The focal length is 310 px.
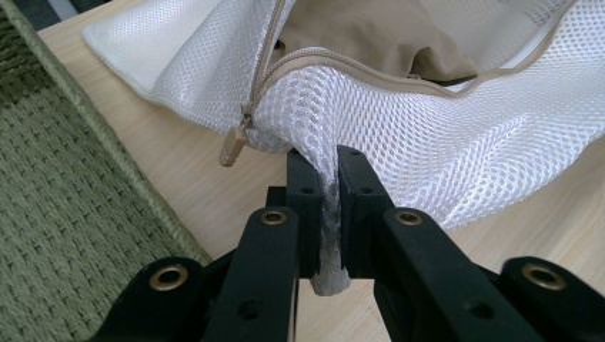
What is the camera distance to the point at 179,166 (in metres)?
0.29

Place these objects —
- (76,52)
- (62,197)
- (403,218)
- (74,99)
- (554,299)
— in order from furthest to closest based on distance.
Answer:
(76,52), (62,197), (74,99), (403,218), (554,299)

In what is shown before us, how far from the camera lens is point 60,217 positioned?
0.26 meters

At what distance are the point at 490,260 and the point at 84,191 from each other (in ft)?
1.19

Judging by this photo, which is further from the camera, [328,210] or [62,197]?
[62,197]

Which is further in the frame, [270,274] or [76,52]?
[76,52]

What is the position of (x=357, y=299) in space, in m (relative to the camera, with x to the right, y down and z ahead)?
(0.043, 0.102, 0.244)

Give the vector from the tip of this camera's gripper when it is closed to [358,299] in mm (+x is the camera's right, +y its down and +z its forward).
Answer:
(35, 100, 133)

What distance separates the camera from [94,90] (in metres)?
0.33

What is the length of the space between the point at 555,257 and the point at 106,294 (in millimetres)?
382

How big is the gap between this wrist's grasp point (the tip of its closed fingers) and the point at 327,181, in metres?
0.01

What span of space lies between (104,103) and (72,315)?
0.20 meters

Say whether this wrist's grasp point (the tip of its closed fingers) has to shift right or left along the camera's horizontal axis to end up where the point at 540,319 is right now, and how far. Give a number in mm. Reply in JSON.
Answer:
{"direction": "right", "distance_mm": 31}

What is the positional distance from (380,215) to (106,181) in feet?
0.92

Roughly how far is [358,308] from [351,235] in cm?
18.3

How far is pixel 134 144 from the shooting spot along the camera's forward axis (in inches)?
11.81

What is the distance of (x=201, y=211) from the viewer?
275mm

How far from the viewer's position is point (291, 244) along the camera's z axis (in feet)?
0.22

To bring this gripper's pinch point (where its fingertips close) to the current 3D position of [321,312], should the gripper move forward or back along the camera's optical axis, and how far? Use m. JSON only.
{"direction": "forward", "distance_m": 0.128}

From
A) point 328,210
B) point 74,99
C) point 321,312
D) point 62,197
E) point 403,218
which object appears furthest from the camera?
point 62,197

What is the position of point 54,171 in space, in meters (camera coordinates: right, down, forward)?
(-0.225, 0.000, 0.279)

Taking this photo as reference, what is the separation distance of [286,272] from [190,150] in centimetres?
26.6

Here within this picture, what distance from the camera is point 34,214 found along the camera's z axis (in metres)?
0.26

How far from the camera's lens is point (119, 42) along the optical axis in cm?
35.3

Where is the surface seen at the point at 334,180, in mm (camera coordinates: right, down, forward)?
(11, 3, 102)

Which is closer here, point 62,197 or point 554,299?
point 554,299

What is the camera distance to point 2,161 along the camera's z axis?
0.28 m
